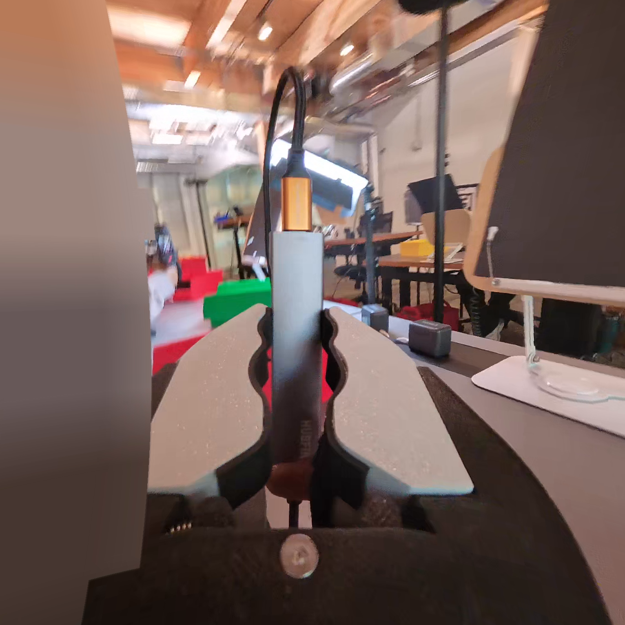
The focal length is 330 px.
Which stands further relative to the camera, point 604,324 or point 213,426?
point 604,324

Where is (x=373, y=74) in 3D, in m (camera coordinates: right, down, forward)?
(0.802, -3.177, 4.675)

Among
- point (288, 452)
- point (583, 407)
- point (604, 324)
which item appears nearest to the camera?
point (288, 452)

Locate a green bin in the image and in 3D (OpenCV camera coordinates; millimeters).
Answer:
(237, 298), at (-218, -34, 929)

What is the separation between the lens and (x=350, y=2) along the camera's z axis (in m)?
3.631

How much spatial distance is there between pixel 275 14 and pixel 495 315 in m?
4.263

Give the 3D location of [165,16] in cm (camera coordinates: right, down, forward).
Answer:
(-168.8, -332.3, 385.3)

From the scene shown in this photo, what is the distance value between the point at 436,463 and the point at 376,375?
0.093ft

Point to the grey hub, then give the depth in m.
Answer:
(296, 277), 0.128 m

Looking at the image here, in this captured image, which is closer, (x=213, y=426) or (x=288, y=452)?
(x=213, y=426)

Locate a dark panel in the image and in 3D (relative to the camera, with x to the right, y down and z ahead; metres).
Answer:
(600, 134), at (0.359, -0.219, 0.443)

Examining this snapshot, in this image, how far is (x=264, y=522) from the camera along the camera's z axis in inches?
11.32

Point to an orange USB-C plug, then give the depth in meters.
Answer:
(296, 205), 0.129 meters

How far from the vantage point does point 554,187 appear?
478mm

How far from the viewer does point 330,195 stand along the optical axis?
3.004ft

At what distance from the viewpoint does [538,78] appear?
0.518m

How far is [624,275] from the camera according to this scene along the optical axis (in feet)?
1.331

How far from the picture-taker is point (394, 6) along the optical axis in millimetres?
3766

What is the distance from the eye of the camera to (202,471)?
6.3 cm

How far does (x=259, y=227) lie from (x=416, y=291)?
2.749m

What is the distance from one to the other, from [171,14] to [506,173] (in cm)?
490.4
